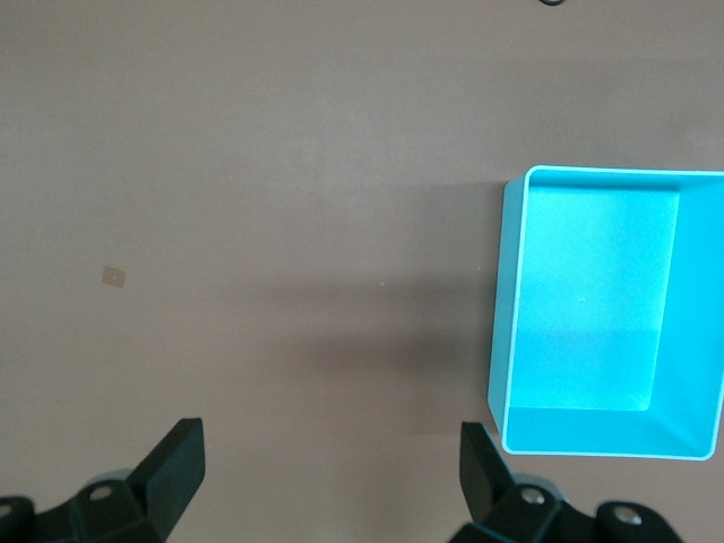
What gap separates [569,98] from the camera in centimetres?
53.0

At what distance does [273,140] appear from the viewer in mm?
542

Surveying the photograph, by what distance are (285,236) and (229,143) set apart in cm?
13.5

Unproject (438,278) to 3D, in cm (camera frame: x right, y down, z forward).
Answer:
(9.5, 0.7, 56.5)

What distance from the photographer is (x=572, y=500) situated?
23.90 inches

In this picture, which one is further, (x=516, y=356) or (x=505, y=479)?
(x=516, y=356)

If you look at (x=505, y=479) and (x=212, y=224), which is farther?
(x=212, y=224)

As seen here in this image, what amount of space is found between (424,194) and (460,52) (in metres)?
0.173

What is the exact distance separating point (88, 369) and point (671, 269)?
30.73 inches

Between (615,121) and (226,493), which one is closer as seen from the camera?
(615,121)

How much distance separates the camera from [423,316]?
572mm

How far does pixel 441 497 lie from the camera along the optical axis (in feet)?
2.000

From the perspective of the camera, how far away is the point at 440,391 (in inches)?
23.11

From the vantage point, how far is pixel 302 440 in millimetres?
600

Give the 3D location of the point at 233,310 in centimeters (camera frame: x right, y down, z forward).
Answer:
(-17.2, 4.9, 57.5)

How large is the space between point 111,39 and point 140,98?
76mm

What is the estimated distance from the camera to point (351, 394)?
0.589m

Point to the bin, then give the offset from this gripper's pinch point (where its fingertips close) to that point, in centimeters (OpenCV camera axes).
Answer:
(498, 341), offset (17.6, 2.4, 37.9)
